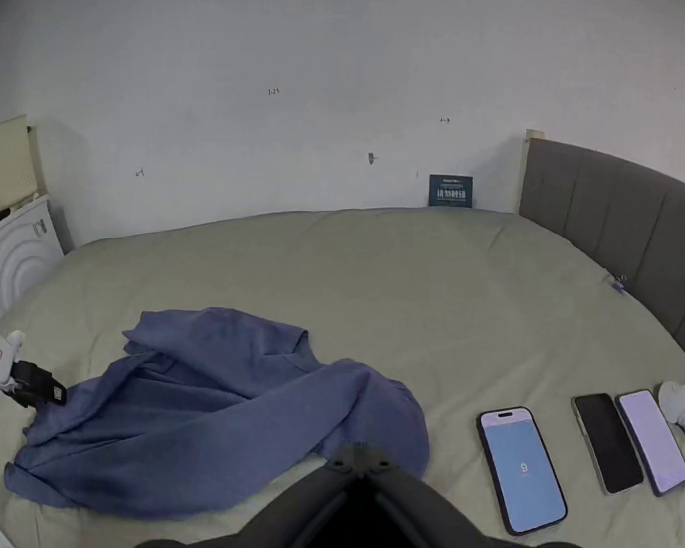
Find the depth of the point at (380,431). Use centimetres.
25.1 cm
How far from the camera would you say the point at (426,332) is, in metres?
0.419 m
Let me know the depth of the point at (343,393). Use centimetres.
28.2 cm
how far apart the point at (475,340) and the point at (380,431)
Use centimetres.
22.3 cm
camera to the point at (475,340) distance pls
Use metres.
0.393 m
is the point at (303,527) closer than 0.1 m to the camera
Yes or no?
Yes
